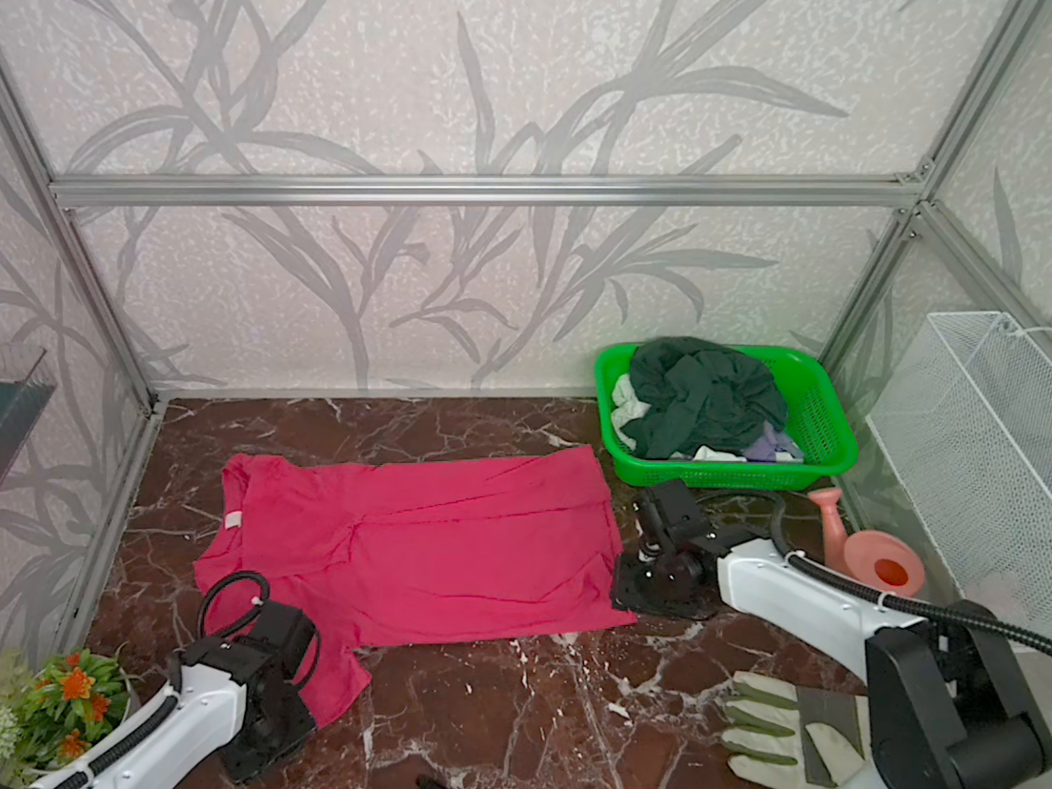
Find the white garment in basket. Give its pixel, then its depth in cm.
(628, 407), 118.6 cm
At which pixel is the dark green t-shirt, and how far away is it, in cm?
(699, 393), 106.5 cm
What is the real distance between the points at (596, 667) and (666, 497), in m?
0.289
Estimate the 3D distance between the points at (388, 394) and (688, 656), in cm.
65.8
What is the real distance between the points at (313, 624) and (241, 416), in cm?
57.0
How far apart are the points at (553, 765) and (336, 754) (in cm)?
26.2
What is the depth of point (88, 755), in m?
0.486
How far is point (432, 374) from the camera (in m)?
1.256
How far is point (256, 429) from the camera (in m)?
1.199
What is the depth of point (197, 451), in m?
1.166
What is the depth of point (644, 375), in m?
1.159
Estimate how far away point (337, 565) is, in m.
1.010
